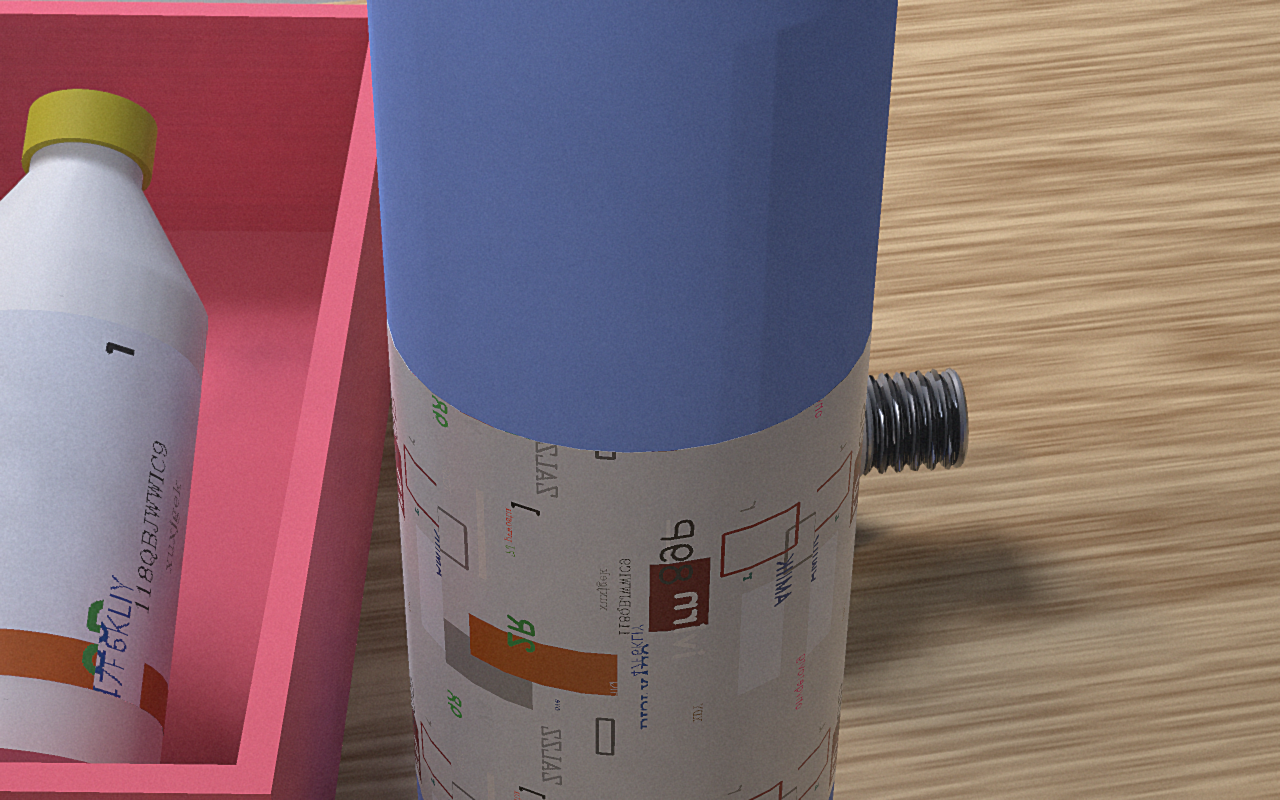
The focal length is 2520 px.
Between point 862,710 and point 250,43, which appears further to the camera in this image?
point 250,43

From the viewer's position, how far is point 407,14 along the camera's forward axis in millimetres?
390

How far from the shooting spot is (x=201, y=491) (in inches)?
25.54

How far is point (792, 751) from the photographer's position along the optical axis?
48.5 cm

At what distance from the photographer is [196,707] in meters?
0.587

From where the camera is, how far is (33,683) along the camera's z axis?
50.6cm

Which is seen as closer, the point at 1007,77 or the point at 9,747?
the point at 9,747

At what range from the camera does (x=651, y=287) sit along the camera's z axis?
0.401 metres

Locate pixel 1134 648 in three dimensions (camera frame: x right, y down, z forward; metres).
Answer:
(0.120, 0.060, 0.610)

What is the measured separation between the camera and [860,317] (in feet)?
1.432

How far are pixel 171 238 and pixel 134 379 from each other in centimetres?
20.4

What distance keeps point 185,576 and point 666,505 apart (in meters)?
0.228

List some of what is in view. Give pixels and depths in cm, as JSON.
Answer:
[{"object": "bottle", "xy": [91, 438], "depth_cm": 53.1}]

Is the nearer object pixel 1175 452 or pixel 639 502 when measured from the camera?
pixel 639 502

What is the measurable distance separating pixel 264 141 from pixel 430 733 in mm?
277

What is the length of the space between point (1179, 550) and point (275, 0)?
2220mm

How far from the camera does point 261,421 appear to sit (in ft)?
2.204

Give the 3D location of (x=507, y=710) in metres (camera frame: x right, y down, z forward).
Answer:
(-0.025, 0.058, 0.467)
